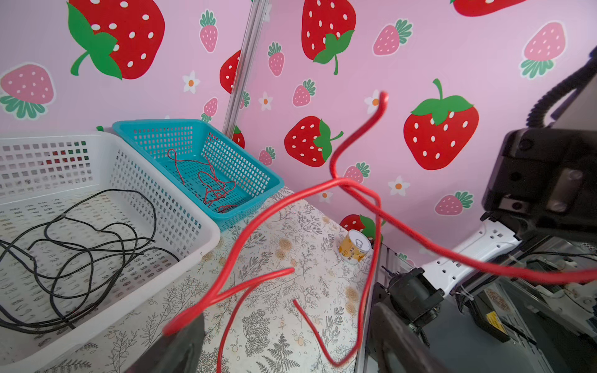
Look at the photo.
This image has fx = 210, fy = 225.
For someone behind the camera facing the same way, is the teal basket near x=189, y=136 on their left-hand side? yes
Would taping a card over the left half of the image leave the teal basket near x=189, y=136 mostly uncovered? no
